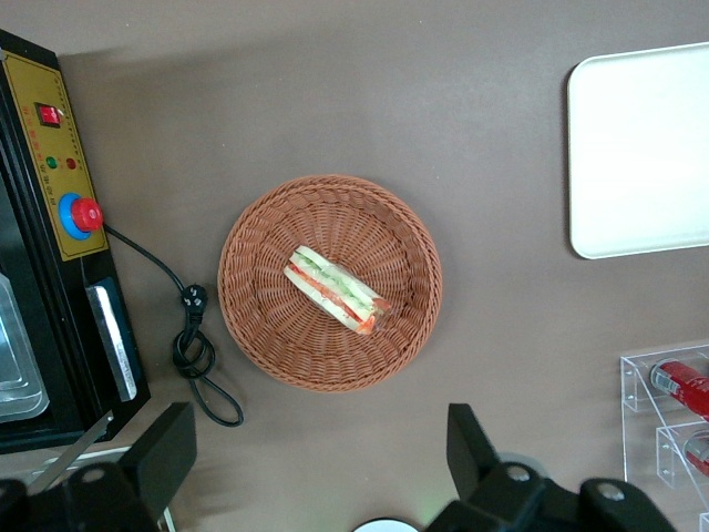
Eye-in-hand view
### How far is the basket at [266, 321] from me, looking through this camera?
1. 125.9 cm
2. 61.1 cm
2

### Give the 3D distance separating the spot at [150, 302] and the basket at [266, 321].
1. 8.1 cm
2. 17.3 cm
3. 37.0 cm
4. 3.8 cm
2

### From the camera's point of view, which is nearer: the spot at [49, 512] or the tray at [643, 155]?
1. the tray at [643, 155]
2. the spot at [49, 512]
2

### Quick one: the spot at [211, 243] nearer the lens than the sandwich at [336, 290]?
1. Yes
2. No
2

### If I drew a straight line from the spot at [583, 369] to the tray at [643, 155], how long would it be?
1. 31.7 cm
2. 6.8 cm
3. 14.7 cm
1

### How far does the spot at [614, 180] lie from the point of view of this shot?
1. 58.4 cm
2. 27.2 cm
1

